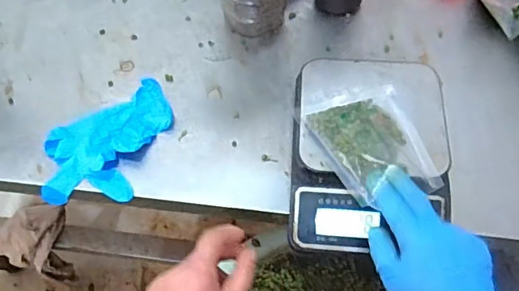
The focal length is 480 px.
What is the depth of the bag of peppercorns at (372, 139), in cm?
44.8
